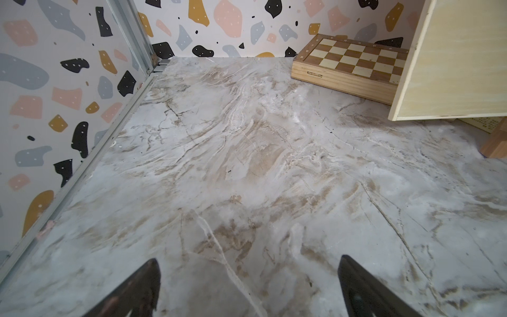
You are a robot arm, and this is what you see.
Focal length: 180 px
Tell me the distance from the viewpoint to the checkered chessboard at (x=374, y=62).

286 mm

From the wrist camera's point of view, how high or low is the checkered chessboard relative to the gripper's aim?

up by 97 mm

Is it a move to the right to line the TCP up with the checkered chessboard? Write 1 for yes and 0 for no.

1

